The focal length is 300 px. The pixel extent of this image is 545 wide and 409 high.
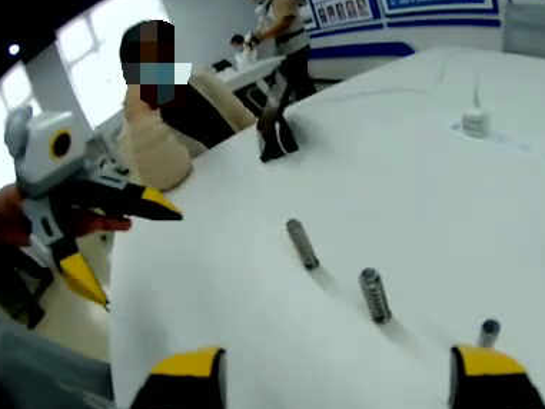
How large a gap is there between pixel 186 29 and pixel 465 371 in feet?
14.939

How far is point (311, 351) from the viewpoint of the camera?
0.220 metres

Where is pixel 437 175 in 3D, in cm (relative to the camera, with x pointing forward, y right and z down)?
(32.5, 19.8, -3.7)

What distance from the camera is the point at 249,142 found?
67.3 cm

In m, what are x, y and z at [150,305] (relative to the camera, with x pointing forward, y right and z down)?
(0.350, -0.161, 0.125)

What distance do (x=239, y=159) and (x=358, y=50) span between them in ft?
9.537

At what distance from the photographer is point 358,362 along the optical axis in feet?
0.639

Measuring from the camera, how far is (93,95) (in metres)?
3.471

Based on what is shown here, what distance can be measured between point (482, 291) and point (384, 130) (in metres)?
0.343

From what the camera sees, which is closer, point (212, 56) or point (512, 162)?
point (512, 162)

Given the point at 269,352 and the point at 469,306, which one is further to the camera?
the point at 269,352

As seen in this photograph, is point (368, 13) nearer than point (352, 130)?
No

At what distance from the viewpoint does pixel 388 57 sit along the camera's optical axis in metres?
2.546

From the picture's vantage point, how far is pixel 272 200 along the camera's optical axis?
0.425 meters

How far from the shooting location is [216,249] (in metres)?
0.386

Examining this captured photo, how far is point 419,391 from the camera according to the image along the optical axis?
6.12 inches

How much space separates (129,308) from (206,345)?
0.165 m

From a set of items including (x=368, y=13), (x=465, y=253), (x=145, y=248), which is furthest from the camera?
(x=368, y=13)

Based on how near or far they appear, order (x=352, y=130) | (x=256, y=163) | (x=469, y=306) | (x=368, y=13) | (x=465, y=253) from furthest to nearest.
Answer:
(x=368, y=13) → (x=256, y=163) → (x=352, y=130) → (x=465, y=253) → (x=469, y=306)

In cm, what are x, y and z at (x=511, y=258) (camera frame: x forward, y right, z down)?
(19.5, 20.2, 4.7)

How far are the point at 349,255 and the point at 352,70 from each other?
3394 millimetres

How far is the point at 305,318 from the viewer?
0.814 ft

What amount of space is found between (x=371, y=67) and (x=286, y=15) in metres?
1.311
